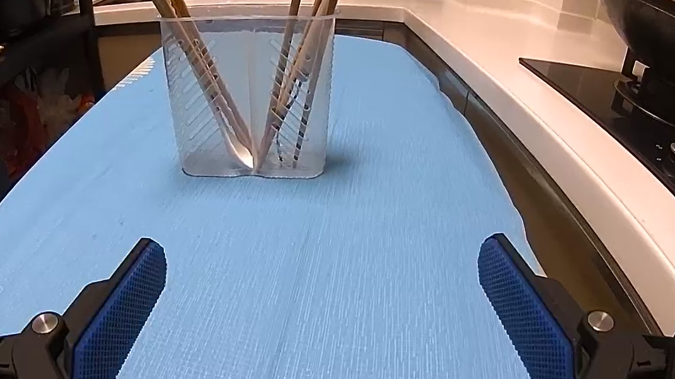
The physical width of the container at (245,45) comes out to 14.6 cm.
